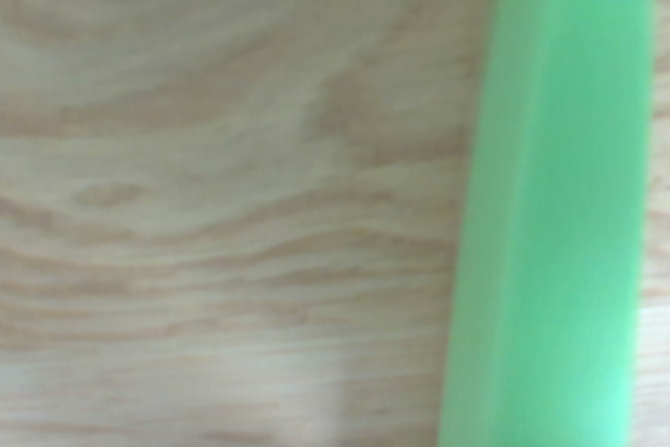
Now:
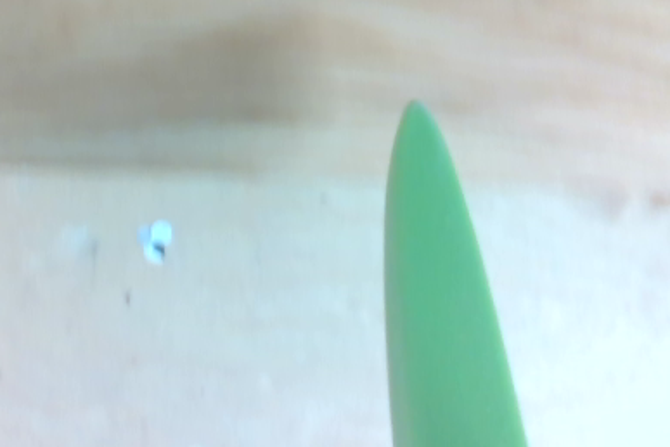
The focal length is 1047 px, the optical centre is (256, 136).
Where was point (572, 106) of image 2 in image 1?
out of view
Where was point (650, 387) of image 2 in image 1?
out of view
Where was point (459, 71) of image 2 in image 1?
out of view
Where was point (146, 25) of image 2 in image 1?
out of view
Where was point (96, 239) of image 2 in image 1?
out of view
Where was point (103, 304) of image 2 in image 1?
out of view
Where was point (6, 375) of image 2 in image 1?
out of view
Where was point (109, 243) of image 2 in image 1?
out of view
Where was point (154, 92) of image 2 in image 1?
out of view
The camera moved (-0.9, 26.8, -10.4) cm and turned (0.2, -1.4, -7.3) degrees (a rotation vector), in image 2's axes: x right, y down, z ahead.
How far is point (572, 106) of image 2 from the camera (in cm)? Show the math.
Same point in image 1: out of view, so can't triangulate
Depth by eye ≈ 25.4 cm
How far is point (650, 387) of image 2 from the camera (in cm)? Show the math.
Same point in image 1: out of view, so can't triangulate
Depth by eye ≈ 44.6 cm
